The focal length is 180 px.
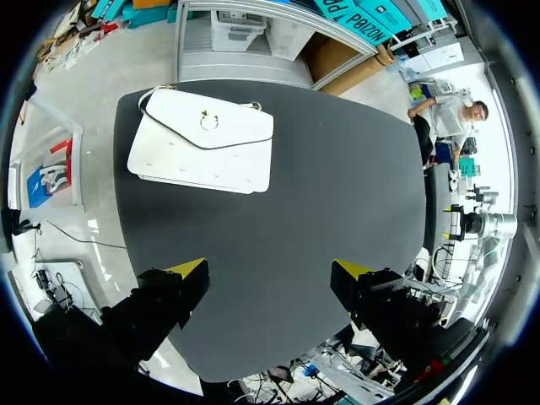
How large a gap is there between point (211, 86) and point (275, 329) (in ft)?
1.718

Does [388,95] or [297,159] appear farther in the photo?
[388,95]

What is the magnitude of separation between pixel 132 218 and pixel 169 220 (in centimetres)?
6.5

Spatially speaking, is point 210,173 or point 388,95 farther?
point 388,95

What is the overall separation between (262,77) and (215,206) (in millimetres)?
1109

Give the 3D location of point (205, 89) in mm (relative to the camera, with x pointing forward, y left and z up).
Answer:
(265, 117, 202)

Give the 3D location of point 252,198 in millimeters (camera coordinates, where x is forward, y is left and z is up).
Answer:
(307, 29, 4)

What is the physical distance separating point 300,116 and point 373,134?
0.923 ft

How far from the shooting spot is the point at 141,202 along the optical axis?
0.229 metres

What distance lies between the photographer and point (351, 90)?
5.130ft

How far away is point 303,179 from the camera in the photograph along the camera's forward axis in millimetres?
350

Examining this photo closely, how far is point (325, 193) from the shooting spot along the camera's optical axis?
37.4 cm

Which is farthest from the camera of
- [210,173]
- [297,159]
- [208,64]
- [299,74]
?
[299,74]

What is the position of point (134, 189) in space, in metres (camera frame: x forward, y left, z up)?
(0.224, 0.214, 0.018)

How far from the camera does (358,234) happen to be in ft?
1.395

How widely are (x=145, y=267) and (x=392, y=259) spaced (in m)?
0.741

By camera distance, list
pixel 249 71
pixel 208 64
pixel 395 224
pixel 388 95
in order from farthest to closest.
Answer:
pixel 388 95 > pixel 249 71 > pixel 208 64 > pixel 395 224

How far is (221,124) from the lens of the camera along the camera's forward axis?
0.221 meters

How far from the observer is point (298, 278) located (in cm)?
35.0

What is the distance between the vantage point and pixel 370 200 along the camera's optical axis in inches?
17.59

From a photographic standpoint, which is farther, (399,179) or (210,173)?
(399,179)

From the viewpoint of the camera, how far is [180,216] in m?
0.257

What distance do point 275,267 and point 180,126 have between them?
11.42 inches
